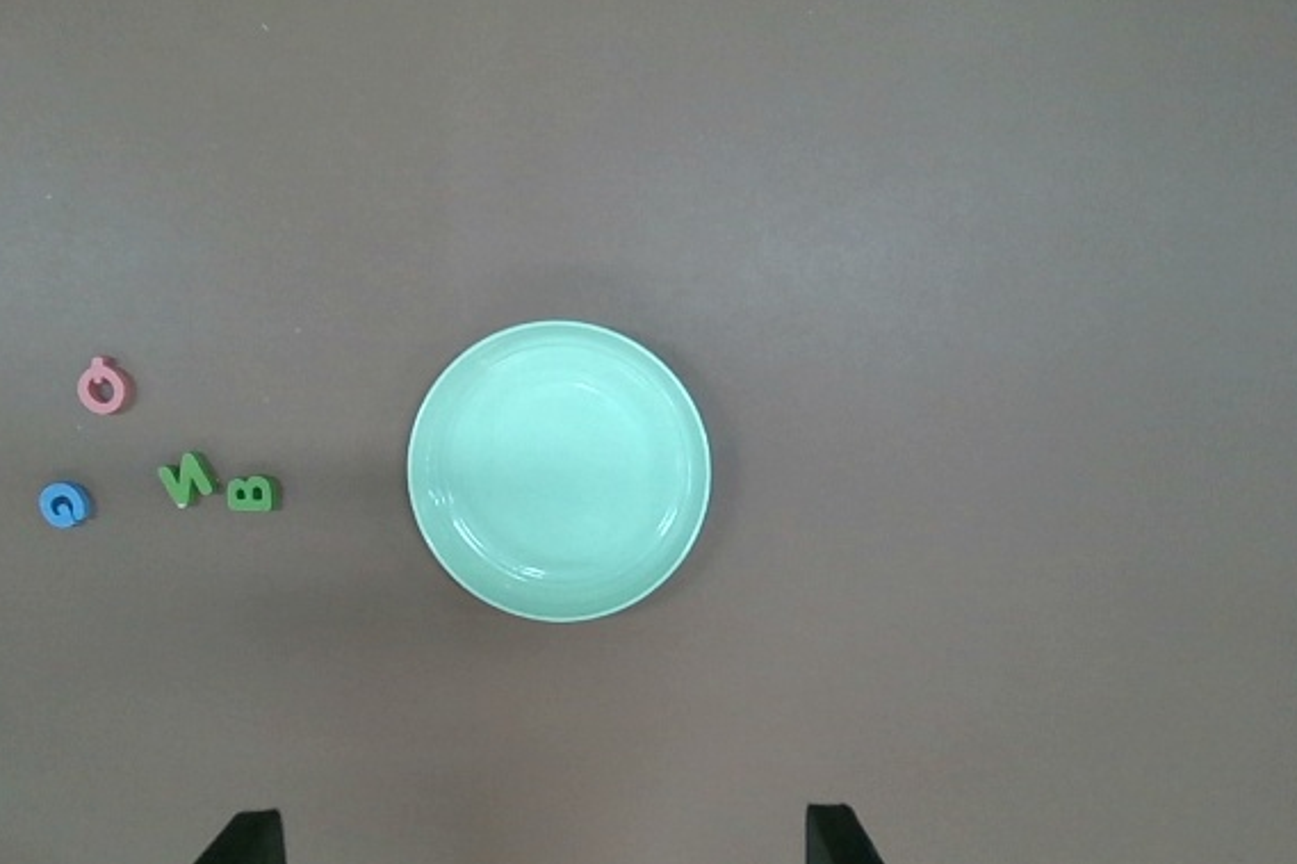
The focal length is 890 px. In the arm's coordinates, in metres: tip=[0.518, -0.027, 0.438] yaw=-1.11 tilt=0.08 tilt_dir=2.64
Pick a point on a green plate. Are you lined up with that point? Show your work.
Green plate: at (557, 452)
Where the gripper would land: (625, 483)
Offset right in the picture: about -0.046 m
Offset up in the picture: about 0.022 m
Picture right, in the arm's axes = (cos(yaw), sin(yaw)) = (cos(-1.11), sin(-1.11)) = (0.445, -0.896)
Picture up, in the arm's axes = (-sin(yaw), cos(yaw)) = (0.896, 0.445)
Move = offset right * picture right + offset up * picture up = -0.046 * (0.445, -0.896) + 0.022 * (0.896, 0.445) = (-0.001, 0.051) m
Goal = tip + move = (0.518, -0.027) + (-0.001, 0.051) = (0.517, 0.024) m
Length of the move = sqrt((-0.001)^2 + 0.051^2) = 0.051 m
Lined up (within 0.02 m)? 0.051 >= 0.02, so no
